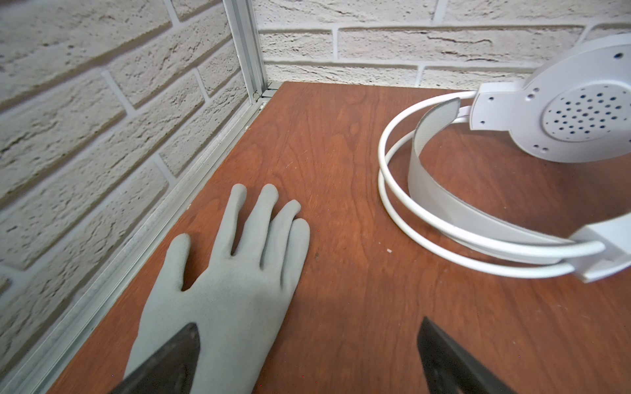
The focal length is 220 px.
Operator: If the grey glove rolls and bumps the white headphones, does the white headphones get pushed left or right as the camera sees it?
Robot: right
Operator: Which edge of the image, left or right, is the white headphones closer to than the gripper is?
Robot: right
Operator: Reading the image from its top edge downward, does the grey glove come after the white headphones?
Robot: yes
Operator: Taking the top-left corner as the origin, which would have the minimum y pixel coordinate, the grey glove or the white headphones?
Robot: the white headphones
